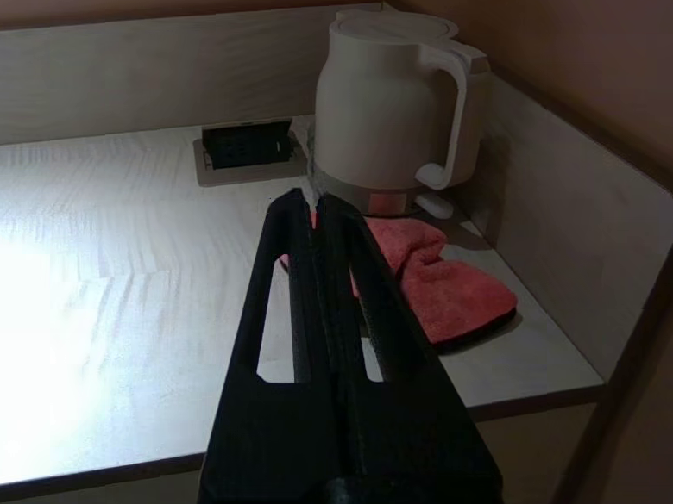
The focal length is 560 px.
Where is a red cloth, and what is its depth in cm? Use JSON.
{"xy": [461, 301], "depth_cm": 45.6}
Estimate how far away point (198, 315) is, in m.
0.48
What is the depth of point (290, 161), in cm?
70.2
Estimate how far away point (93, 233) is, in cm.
58.5
